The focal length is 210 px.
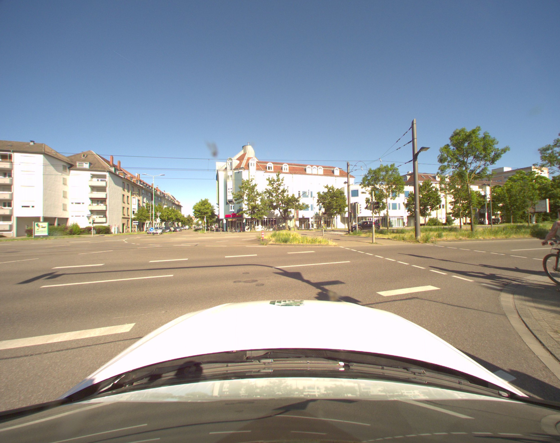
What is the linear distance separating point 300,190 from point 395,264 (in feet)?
152

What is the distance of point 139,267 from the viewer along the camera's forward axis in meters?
7.51

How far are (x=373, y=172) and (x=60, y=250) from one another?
28.5m

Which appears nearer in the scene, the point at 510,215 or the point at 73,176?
the point at 73,176

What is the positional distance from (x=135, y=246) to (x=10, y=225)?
42.0m

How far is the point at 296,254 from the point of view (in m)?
9.94

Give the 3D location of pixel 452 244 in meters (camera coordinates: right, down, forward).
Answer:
(10.49, 1.47, 13.06)

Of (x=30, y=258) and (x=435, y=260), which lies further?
(x=30, y=258)

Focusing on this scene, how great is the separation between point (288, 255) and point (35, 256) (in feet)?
44.7

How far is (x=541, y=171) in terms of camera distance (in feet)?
58.2

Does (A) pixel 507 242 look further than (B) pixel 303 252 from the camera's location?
Yes

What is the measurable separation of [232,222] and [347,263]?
1908 inches

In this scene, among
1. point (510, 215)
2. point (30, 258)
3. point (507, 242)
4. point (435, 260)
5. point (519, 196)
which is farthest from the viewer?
point (510, 215)

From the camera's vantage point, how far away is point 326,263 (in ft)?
24.9

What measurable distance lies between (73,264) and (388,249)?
1426 cm

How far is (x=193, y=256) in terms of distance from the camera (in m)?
9.94

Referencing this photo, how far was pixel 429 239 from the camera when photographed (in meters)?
13.7

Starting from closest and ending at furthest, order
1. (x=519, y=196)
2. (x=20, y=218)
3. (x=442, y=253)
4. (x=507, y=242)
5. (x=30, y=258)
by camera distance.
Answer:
(x=442, y=253) → (x=30, y=258) → (x=507, y=242) → (x=519, y=196) → (x=20, y=218)

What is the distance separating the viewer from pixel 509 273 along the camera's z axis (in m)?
5.93

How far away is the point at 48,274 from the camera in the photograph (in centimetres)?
672

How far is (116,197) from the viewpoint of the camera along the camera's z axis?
2001 inches

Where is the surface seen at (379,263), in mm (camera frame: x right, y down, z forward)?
(3425, 1516, 7511)

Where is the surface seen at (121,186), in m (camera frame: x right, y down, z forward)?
(-41.44, -8.53, 53.31)
